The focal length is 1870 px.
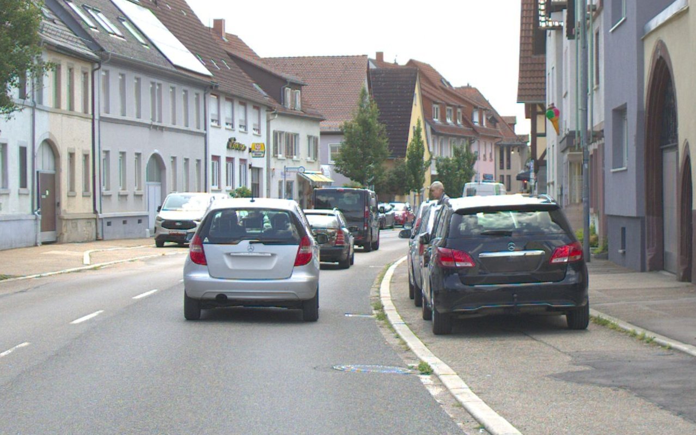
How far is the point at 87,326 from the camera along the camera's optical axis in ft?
73.5

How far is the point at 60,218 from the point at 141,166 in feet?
39.7

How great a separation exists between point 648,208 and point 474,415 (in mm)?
22550

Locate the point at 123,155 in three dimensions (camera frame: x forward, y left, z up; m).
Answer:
(71.39, 8.61, 2.35)

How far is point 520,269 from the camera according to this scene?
807 inches

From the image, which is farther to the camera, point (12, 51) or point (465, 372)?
point (12, 51)

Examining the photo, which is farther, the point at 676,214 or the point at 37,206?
the point at 37,206

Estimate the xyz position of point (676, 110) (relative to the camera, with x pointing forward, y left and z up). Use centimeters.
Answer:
(3422, -598, 193)

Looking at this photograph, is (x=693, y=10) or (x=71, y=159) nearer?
(x=693, y=10)

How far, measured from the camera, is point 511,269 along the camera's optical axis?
2061cm

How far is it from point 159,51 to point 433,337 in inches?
2233

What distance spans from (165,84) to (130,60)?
5740 mm

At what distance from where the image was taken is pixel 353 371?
16.8 metres

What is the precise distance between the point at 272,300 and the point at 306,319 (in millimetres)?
1307

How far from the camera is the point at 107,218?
2682 inches

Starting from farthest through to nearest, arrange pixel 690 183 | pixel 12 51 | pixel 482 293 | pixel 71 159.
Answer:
1. pixel 71 159
2. pixel 12 51
3. pixel 690 183
4. pixel 482 293

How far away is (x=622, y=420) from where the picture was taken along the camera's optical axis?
42.6 ft

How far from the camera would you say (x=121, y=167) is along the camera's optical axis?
71399 mm

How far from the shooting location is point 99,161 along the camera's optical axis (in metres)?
67.8

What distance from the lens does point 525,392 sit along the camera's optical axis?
15.1m

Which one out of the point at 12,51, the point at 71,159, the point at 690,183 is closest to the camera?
the point at 690,183

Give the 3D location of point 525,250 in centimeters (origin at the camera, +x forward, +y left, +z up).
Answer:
(2074, -196, -36)

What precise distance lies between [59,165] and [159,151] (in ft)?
47.5
